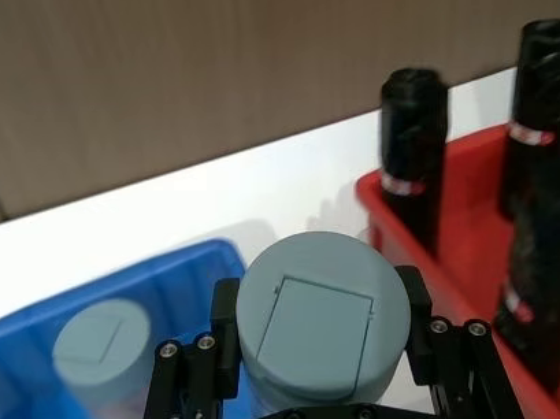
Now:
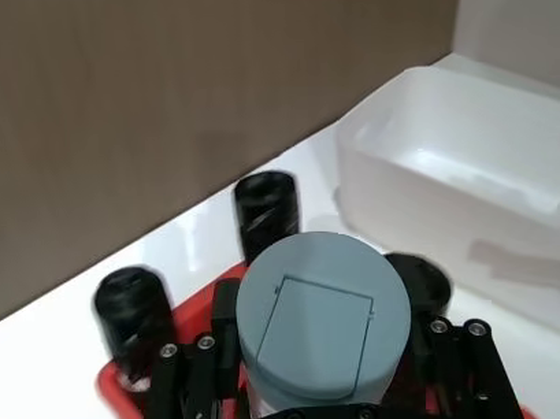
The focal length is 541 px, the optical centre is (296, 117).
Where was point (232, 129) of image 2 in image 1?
[492, 18]
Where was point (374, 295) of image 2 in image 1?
moved
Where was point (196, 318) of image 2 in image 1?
[453, 160]
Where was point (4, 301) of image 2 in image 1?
[265, 127]
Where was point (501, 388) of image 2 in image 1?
on the gripper
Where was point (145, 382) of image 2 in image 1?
[412, 186]
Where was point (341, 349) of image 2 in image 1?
moved
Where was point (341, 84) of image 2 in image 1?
out of view
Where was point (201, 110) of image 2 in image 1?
out of view
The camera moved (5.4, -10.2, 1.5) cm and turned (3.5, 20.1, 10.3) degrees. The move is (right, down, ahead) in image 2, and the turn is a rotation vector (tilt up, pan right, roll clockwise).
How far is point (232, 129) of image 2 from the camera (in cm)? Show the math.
Same point in image 1: (492, 18)
Lens distortion: small
With the camera's turn undone = (492, 18) rotated by (-3.5, -20.1, -10.3) degrees = (278, 42)
Disparity in y = 42 - 129 = -87 px
Pixels from centre = 42 - 117 = -75 px
Depth = (focal length * move down - pixels from centre * move ahead) / disparity = (541 * (-10.2) - (-75) * 1.5) / (-87) = (-5518.2 - (-112.5)) / (-87) = -5405.7 / (-87) = 62.1 cm
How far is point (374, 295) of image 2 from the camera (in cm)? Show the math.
Same point in image 1: it moved, so can't triangulate
Depth by eye ~ 16.3 cm
